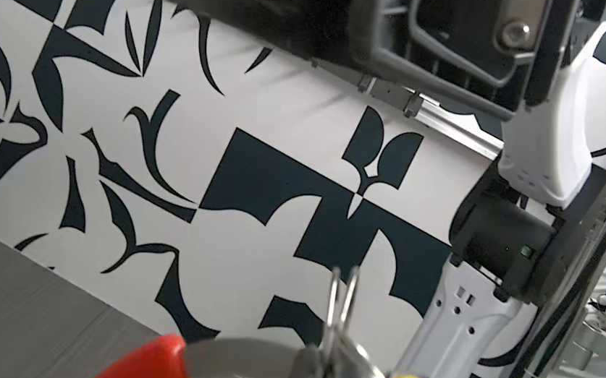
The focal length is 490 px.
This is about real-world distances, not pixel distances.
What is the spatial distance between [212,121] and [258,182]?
0.113 meters

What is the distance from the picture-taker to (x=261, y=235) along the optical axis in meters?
0.778

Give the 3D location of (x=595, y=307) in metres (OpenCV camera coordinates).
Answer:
(0.427, 0.156, 0.726)

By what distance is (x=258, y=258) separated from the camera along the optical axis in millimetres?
786

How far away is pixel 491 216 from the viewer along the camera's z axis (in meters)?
0.439

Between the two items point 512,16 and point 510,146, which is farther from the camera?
point 510,146

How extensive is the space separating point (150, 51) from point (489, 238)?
0.556 metres

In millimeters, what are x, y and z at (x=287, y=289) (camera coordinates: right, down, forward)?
(-22, 139, 791)

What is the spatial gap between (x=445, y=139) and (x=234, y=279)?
0.384 meters

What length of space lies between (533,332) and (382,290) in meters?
0.228

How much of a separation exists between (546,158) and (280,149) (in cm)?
44.3

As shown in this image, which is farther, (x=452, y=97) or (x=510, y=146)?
(x=510, y=146)

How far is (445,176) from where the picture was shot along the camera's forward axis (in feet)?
2.402

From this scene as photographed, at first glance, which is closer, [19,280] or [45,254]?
[19,280]

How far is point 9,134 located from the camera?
2.580 feet

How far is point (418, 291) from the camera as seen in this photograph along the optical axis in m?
0.770

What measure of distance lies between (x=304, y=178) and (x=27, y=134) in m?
0.447

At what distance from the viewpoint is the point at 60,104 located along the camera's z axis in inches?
30.24

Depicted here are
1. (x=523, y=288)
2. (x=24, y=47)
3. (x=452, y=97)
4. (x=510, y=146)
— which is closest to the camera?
(x=452, y=97)

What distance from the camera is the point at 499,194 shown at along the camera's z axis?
44.8cm

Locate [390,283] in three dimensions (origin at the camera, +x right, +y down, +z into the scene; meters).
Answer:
(0.137, 0.130, 0.774)

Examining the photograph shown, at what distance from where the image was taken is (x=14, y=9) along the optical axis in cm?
74.5

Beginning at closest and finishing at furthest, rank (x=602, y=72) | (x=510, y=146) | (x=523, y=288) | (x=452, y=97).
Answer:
1. (x=452, y=97)
2. (x=510, y=146)
3. (x=523, y=288)
4. (x=602, y=72)
